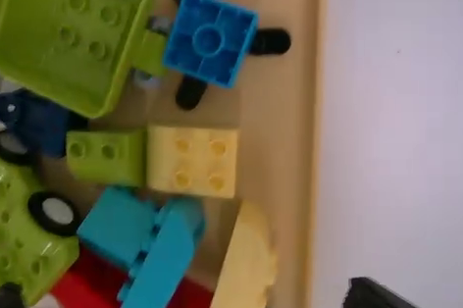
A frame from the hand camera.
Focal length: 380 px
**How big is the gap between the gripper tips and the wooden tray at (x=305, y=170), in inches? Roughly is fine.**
Looks like 4 inches.

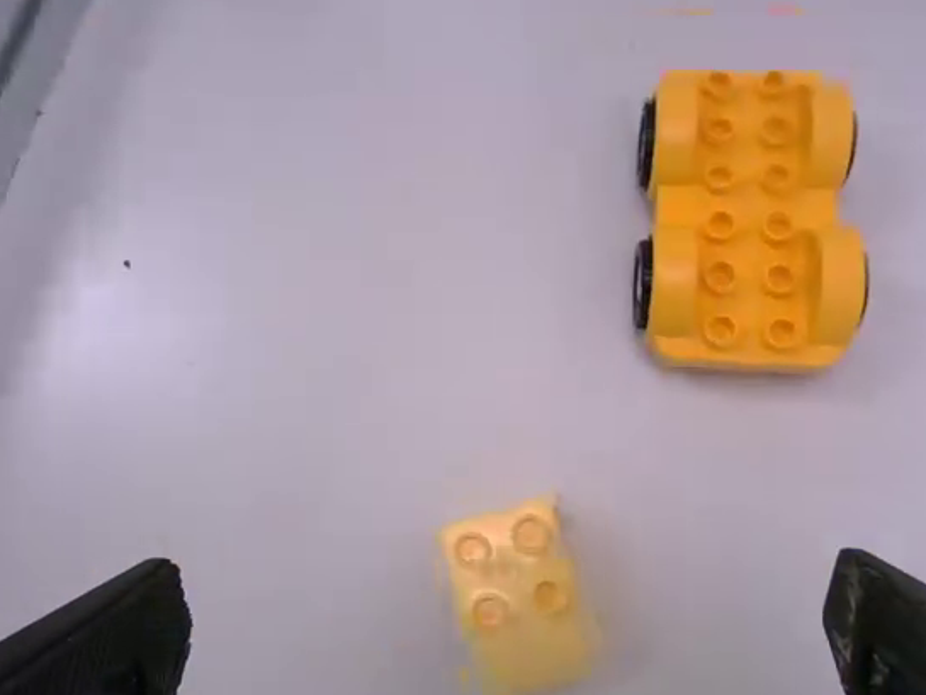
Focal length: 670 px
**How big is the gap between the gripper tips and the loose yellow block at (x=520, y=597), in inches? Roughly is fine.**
Looks like 3 inches.

